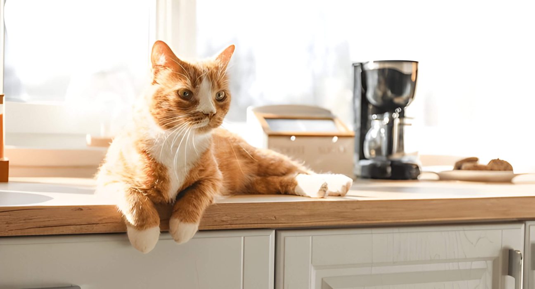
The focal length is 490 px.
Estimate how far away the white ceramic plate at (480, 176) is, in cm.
145.1
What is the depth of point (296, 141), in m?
1.469
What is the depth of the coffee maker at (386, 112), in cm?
154.8
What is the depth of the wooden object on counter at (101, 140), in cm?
147.7
